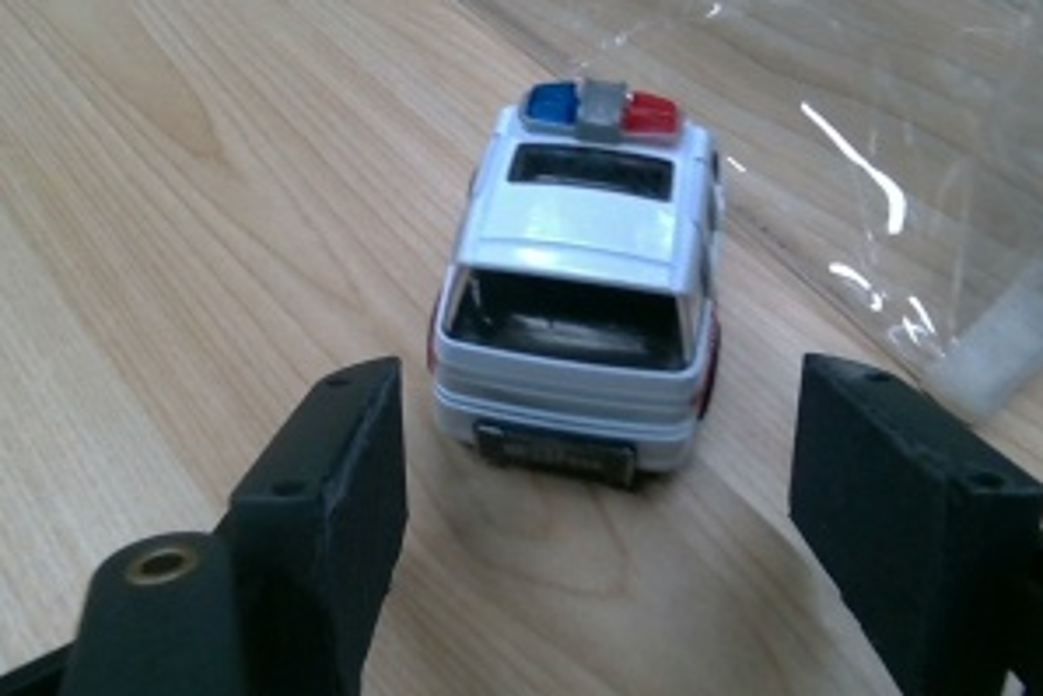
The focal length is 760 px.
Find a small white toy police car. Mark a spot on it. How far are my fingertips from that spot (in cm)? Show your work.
Where the fingertips would meet: pixel (597, 400), depth: about 11.2 cm
Small white toy police car: pixel (572, 354), depth: about 10.0 cm
Ahead = object depth - fingertip depth = 10.0 - 11.2 = -1.2 cm
Right of the fingertips: about -0.4 cm
Down from the fingertips: about -0.7 cm
Straight-line distance = sqrt(ahead^2 + right^2 + down^2) = sqrt((-1.2)^2 + (-0.4)^2 + (-0.7)^2) = 1.4 cm
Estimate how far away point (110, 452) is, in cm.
12.1
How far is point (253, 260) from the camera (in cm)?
14.3
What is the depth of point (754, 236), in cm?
14.5
